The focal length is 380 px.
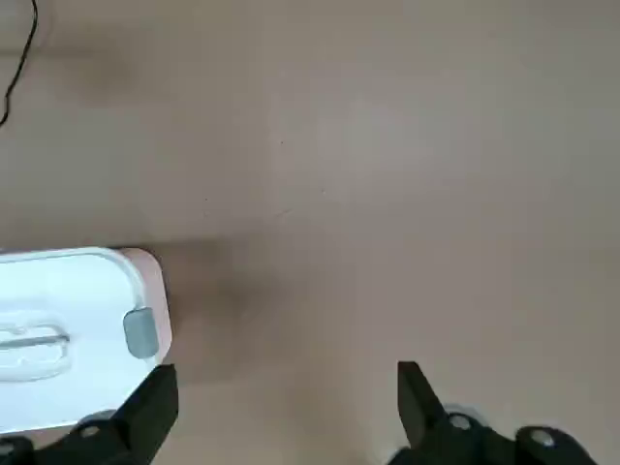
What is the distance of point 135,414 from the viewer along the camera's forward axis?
0.361 feet

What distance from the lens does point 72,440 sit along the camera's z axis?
0.308ft

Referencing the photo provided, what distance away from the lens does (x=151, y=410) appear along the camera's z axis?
120 mm

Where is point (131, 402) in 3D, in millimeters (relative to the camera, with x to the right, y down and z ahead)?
(-55, 51, 113)

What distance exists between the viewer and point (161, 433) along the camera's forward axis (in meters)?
0.13

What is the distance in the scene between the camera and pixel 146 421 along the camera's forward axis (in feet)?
0.38

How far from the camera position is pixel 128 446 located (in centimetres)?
10.5

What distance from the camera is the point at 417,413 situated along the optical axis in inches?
4.27

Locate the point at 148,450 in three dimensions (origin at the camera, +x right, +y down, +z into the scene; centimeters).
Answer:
(-5.1, 6.8, 11.7)

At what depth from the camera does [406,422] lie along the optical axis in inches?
4.80

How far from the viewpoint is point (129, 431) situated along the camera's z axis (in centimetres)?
10.7
